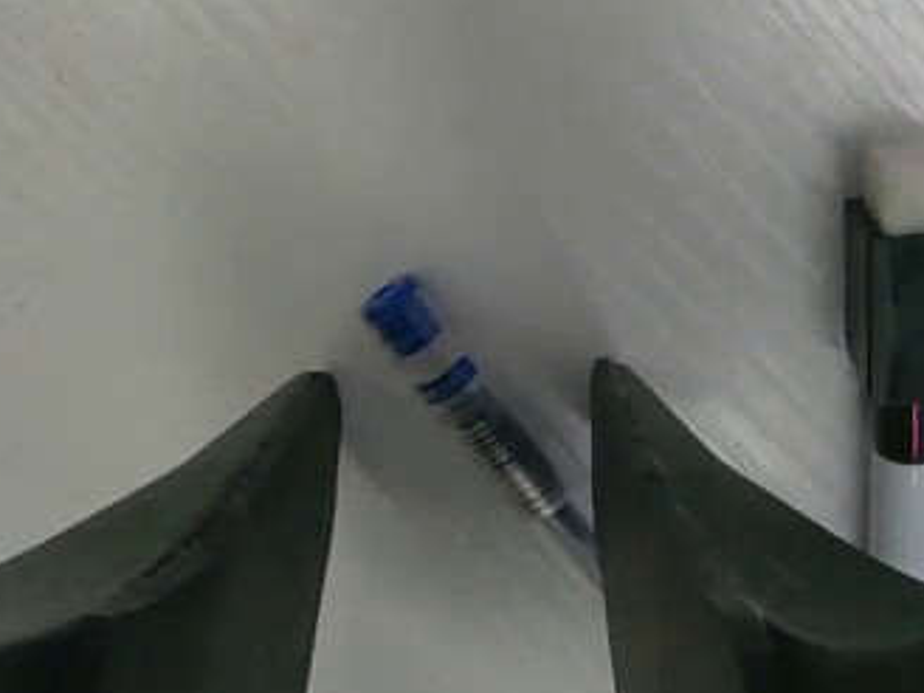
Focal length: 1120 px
Q1. Find the depth of the blue cap near (398, 311). Use a full sentence.
A1. The blue cap near (398, 311) sits 6 in from the camera.

